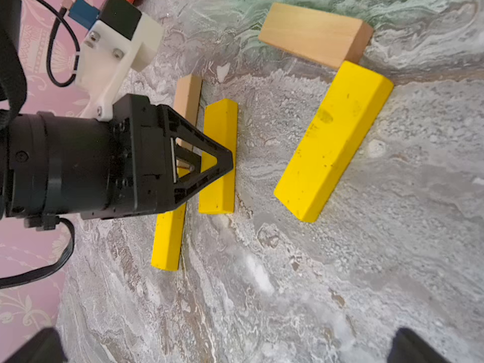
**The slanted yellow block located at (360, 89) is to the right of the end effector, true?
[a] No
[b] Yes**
[b]

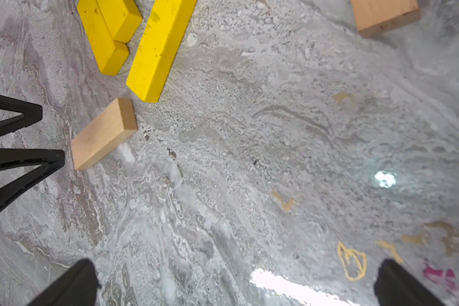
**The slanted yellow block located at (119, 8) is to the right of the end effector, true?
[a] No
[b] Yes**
[a]

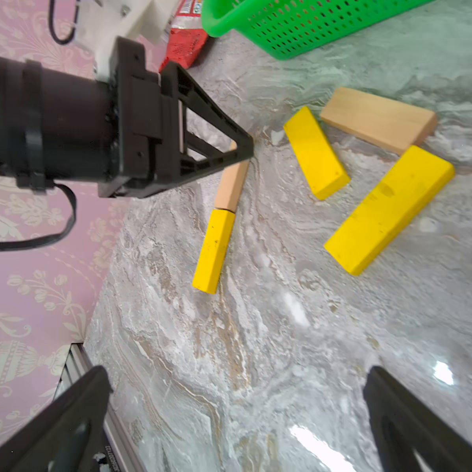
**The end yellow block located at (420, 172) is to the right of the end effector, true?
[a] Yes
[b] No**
[a]

